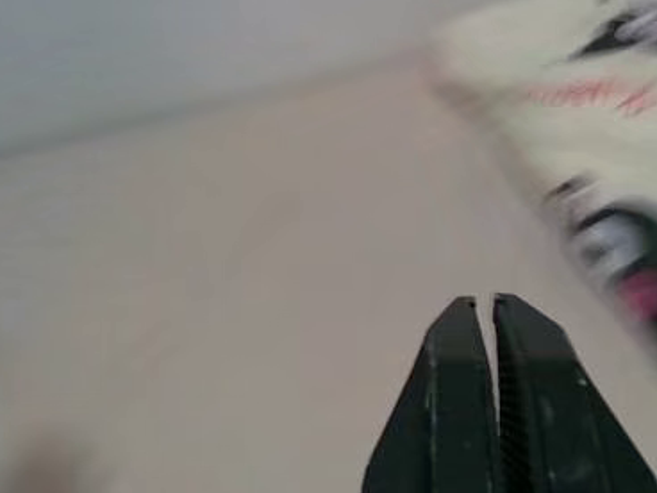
Who's closer to the camera, the spot at pixel (x=618, y=115) or the spot at pixel (x=584, y=402)?
The spot at pixel (x=584, y=402) is in front.
Who's closer to the camera, the spot at pixel (x=557, y=422) or the spot at pixel (x=116, y=163)?
The spot at pixel (x=557, y=422) is in front.
Who's closer to the camera, the spot at pixel (x=522, y=56) or the spot at pixel (x=472, y=392)?
The spot at pixel (x=472, y=392) is in front.
